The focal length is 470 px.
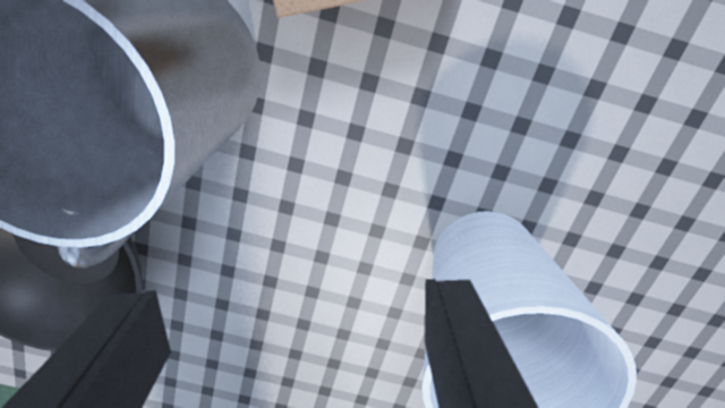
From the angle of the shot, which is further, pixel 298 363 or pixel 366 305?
pixel 298 363

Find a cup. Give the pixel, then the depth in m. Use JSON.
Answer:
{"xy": [535, 341], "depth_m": 0.260}

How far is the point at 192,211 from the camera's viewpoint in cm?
29.3

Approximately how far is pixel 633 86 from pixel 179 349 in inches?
13.33

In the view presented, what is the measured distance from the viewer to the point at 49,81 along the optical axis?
0.717 feet

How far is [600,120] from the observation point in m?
0.255

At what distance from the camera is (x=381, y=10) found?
0.237 m

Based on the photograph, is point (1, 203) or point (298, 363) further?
point (298, 363)

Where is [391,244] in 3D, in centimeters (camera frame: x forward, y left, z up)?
(29.6, -1.8, -2.5)

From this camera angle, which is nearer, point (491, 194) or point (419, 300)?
point (491, 194)

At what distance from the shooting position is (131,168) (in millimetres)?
232

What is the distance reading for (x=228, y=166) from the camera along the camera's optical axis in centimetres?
27.8

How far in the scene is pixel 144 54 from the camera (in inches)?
5.66

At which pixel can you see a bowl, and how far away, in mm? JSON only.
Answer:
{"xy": [56, 289], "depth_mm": 317}

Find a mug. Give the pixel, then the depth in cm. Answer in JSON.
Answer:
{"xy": [109, 115], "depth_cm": 25.4}

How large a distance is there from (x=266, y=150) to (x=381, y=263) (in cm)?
10.2

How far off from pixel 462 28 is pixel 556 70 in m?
0.054

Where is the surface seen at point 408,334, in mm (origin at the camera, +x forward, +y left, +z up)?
(327, -32, -91)

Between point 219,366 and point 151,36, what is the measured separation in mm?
267

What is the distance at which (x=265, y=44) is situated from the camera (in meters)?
0.247
